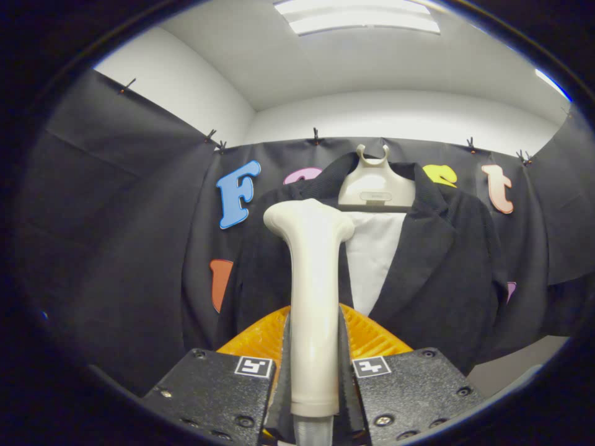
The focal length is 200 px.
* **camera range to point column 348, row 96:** 149 cm
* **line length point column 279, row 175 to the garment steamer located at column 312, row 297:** 84 cm
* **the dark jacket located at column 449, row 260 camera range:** 19 cm
